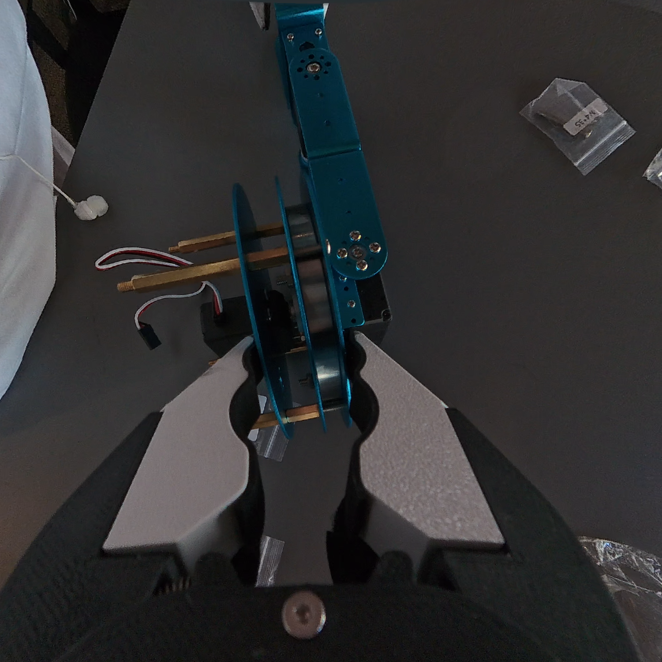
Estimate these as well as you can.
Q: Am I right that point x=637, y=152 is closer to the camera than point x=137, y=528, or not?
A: Nope
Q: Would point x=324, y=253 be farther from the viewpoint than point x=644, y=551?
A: Nope
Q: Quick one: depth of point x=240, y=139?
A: The distance from the camera to point x=240, y=139 is 25.8 cm.
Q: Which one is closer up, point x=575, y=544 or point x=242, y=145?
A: Of point x=575, y=544 and point x=242, y=145, the one in front from the camera's view is point x=575, y=544.
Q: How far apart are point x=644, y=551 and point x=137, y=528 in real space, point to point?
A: In the real scene, point x=644, y=551 and point x=137, y=528 are separated by 29.8 cm, point to point.
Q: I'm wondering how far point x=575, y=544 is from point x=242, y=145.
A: distance from point x=242, y=145 to point x=575, y=544 is roughly 27.6 cm
